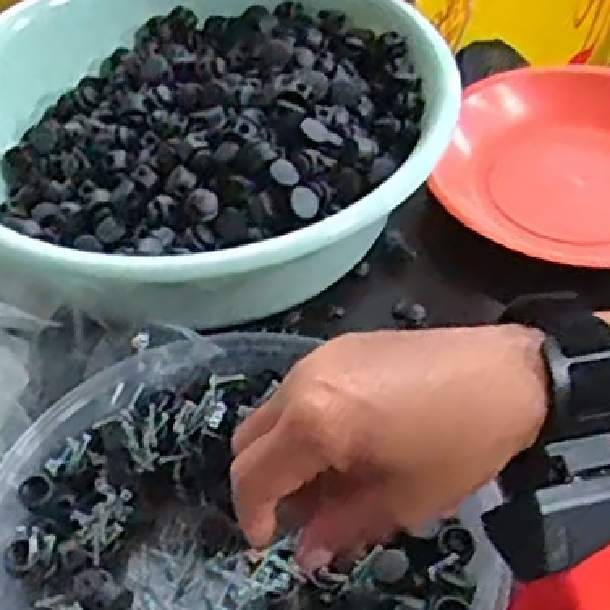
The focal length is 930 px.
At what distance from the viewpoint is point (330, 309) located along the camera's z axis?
0.548 meters

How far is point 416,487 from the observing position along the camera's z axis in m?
0.325

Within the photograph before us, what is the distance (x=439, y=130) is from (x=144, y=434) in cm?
23.7

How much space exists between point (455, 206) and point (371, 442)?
297mm

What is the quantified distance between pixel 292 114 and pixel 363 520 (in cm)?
25.3

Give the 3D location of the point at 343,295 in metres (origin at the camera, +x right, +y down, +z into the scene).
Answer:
(0.023, -0.005, 0.563)

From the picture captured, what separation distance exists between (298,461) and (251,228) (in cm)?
18.5

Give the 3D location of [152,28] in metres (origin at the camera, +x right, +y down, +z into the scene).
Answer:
(-0.105, -0.190, 0.652)

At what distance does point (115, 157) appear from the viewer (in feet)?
1.735

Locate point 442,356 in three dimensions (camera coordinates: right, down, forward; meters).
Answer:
(0.049, 0.019, 0.336)

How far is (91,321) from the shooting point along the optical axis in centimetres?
50.4

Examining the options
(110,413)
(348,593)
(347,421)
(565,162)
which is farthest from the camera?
(565,162)

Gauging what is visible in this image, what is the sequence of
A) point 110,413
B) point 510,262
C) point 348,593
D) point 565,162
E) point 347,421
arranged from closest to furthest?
point 347,421 < point 348,593 < point 110,413 < point 510,262 < point 565,162

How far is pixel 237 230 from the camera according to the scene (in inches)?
19.19

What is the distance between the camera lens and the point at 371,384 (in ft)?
1.068

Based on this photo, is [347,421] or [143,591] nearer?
[347,421]

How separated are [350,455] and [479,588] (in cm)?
12.2

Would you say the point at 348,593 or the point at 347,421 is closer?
the point at 347,421

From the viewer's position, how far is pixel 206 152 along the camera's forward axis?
0.489 meters

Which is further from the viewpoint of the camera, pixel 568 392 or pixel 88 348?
pixel 88 348

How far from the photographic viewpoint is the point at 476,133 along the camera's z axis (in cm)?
60.8

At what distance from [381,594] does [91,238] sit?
0.242 m

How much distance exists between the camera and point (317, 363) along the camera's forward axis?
34.1 centimetres
